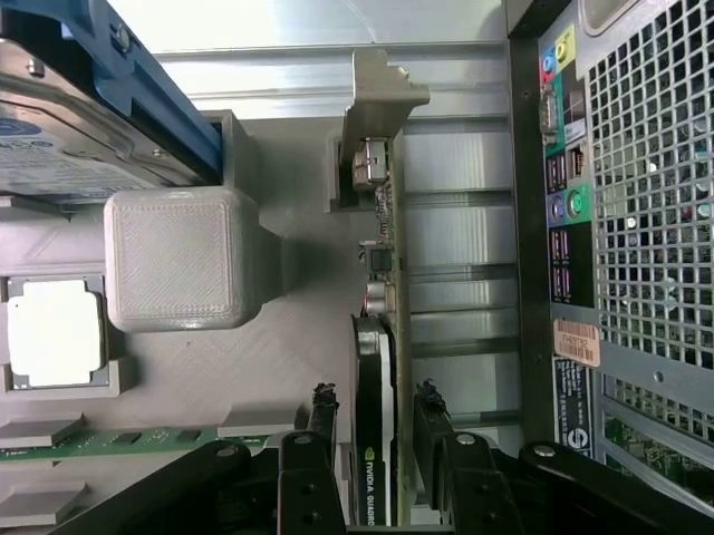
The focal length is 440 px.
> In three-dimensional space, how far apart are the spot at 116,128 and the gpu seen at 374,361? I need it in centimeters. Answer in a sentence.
My estimate is 10.5 centimetres.
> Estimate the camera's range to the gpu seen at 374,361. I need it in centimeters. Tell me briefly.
About 15.2 centimetres from the camera.
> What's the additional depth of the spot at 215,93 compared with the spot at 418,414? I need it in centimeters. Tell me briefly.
Approximately 8.8 centimetres.
